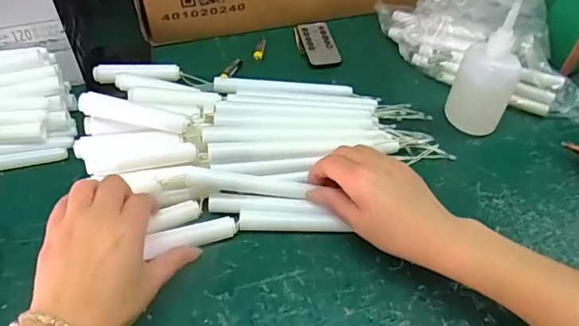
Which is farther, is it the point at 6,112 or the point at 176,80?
the point at 176,80

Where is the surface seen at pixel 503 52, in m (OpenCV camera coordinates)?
(0.193, -0.099, 0.425)

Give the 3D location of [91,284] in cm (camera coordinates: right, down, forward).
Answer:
(-12.3, 7.6, 29.5)

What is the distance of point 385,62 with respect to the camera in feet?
1.836

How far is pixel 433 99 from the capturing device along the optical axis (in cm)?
51.7

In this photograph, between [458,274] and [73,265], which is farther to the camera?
[458,274]

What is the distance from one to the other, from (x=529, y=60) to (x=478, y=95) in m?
0.080

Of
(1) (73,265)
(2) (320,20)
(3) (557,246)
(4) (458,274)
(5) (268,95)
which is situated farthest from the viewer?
(2) (320,20)

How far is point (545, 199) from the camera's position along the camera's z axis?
439mm

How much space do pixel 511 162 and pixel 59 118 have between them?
441 millimetres

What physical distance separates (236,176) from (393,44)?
28.5cm

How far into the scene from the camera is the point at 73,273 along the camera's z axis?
0.981ft

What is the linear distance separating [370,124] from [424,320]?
0.186 m

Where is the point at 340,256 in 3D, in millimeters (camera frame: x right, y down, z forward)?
(43, 78, 394)

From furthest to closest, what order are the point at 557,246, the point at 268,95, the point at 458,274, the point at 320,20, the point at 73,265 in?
the point at 320,20, the point at 268,95, the point at 557,246, the point at 458,274, the point at 73,265

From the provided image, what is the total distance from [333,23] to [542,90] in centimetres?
25.5

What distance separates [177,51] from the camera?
56.3cm

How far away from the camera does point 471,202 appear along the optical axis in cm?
43.1

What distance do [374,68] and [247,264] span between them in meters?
0.289

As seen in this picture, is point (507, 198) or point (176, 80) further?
point (176, 80)

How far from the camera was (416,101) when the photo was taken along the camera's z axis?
1.698ft

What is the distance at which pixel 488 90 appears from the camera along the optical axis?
0.456m

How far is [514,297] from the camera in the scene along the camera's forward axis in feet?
1.041
